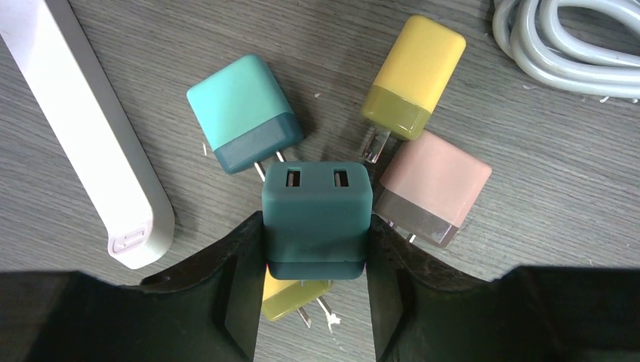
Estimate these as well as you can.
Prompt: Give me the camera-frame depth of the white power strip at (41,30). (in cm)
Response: 16.1

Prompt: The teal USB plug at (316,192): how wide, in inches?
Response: 1.6

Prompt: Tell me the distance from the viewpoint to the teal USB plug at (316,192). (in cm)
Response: 11.7

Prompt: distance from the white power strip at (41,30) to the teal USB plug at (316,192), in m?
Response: 0.165

